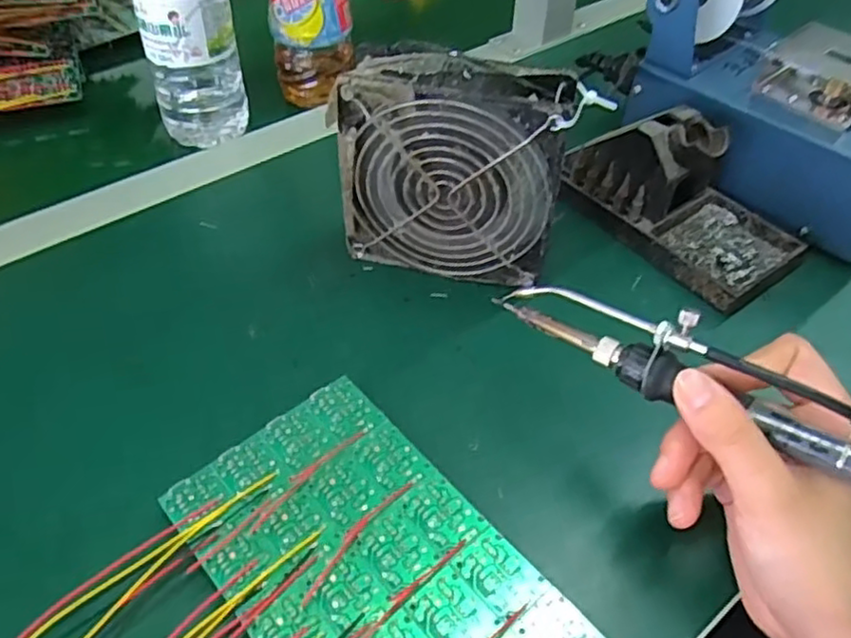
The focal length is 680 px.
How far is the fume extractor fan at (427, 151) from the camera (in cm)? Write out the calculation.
Opposite edges: (327, 113), (573, 113)
Real size ≈ 13.9 cm
Size in the image = 573 - 327 = 246 px
Distance = focal length · real size / size in the image = 680 · 13.9 / 246 = 38.4 cm
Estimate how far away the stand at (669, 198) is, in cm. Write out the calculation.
Opposite edges: (603, 134), (789, 274)
Real size ≈ 14.5 cm
Size in the image = √((789 - 603)² + (274 - 134)²) = 233 px
Distance = focal length · real size / size in the image = 680 · 14.5 / 233 = 42.3 cm
